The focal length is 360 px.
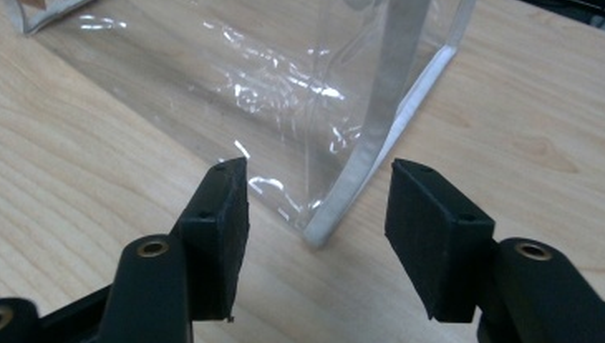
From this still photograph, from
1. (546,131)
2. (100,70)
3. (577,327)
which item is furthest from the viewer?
(546,131)

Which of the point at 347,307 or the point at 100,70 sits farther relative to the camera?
the point at 100,70

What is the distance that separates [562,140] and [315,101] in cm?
16.1

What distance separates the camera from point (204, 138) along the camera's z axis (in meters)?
0.202

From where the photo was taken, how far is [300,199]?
0.188m

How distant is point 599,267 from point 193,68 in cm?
25.4

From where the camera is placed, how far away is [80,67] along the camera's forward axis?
0.729 feet

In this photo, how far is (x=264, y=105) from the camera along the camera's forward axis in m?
0.223

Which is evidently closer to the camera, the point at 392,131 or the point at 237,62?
the point at 392,131

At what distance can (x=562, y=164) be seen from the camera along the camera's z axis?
0.227m

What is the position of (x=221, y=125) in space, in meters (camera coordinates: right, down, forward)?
(-0.048, -0.027, 0.210)

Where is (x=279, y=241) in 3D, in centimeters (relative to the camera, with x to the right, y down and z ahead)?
(-1.1, 3.3, 17.3)

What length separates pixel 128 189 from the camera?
0.582 feet

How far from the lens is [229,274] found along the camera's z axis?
78mm

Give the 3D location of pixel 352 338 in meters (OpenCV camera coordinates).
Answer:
(0.021, 0.071, 0.153)

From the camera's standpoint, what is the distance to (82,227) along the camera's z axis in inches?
6.41

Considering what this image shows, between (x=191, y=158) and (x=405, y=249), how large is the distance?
5.29 inches

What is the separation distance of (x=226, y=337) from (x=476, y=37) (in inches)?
11.38

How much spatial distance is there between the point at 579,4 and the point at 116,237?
3.284 ft

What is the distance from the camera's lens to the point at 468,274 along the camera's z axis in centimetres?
7.7

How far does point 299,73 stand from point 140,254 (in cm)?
19.8

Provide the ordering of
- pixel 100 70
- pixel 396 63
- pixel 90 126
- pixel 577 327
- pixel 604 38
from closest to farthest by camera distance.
pixel 577 327
pixel 396 63
pixel 90 126
pixel 100 70
pixel 604 38

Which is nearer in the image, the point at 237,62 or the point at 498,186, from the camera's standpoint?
the point at 498,186
